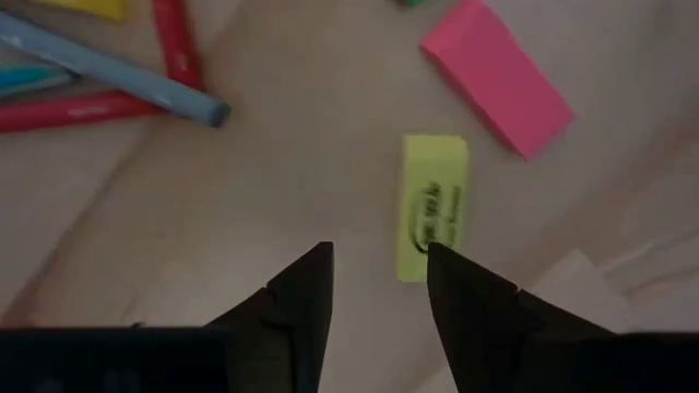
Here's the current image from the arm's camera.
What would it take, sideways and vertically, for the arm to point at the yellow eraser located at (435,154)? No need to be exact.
0.02 metres to the right / 0.03 metres up
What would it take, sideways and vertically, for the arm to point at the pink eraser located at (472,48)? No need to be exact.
0.03 metres to the right / 0.06 metres up
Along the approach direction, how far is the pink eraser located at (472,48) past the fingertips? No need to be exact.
0.02 metres
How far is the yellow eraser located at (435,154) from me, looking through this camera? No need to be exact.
0.11 metres
